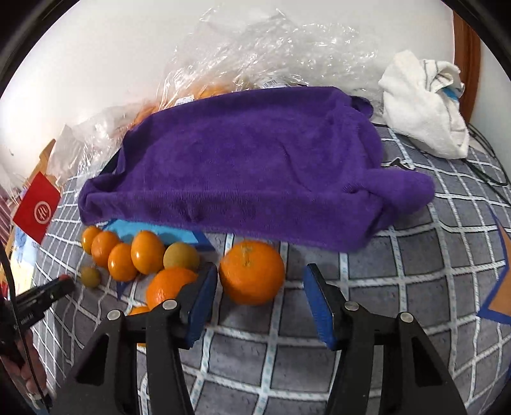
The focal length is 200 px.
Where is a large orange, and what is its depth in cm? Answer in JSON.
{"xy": [253, 271], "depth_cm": 10.5}
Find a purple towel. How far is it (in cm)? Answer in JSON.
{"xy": [255, 166], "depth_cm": 18.9}
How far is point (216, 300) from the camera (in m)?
0.126
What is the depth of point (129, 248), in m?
0.144
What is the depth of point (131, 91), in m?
0.372
